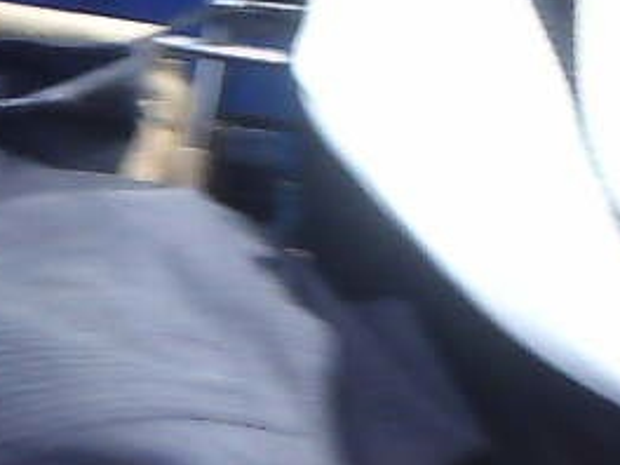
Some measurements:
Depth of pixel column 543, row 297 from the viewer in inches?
10.7 in

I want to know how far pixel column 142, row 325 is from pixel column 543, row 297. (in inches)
4.5 in

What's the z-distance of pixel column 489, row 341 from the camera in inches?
13.3 in

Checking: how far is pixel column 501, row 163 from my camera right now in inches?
10.5 in

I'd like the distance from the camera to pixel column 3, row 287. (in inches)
7.6 in

